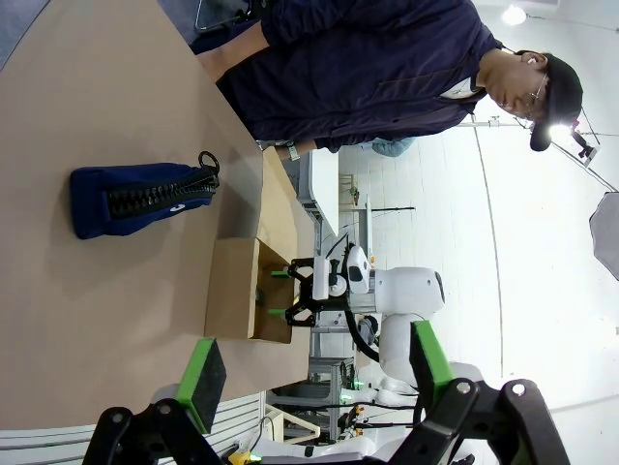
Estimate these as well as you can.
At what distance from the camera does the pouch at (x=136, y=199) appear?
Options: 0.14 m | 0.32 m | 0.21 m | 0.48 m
0.32 m
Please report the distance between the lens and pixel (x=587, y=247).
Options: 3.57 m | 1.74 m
3.57 m
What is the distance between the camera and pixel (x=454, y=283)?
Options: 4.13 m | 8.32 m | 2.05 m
4.13 m
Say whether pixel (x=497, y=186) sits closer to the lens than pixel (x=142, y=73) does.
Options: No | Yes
No
